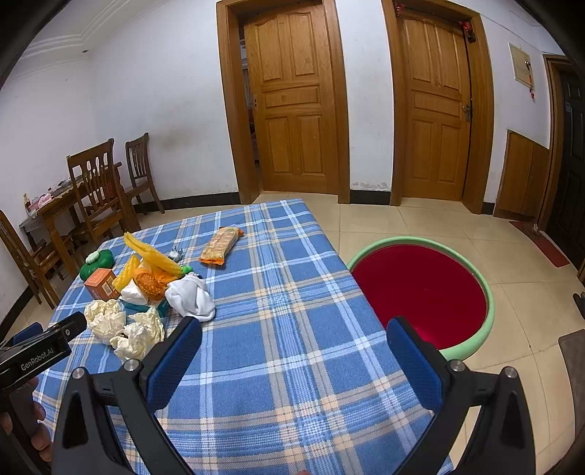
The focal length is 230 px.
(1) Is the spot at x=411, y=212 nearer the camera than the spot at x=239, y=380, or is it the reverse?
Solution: The spot at x=239, y=380
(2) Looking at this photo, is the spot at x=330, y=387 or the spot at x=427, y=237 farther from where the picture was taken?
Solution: The spot at x=427, y=237
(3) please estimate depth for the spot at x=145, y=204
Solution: 221 centimetres
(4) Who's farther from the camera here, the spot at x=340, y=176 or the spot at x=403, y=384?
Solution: The spot at x=340, y=176
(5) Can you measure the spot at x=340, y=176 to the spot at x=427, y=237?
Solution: 85 centimetres
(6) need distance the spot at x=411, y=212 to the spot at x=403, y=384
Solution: 182 centimetres
